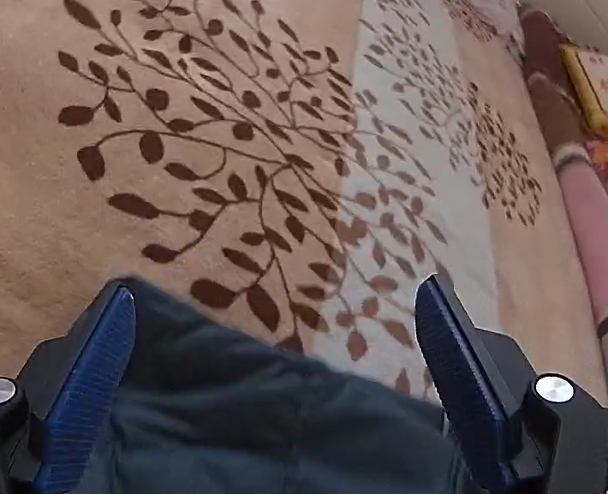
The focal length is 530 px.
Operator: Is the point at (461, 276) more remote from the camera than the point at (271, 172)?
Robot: yes
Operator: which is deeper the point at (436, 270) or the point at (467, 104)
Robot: point at (467, 104)
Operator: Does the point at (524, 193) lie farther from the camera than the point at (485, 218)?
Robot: yes
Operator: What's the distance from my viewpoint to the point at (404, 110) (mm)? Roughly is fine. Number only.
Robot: 633
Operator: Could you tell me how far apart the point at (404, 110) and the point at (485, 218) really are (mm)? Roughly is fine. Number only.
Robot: 173
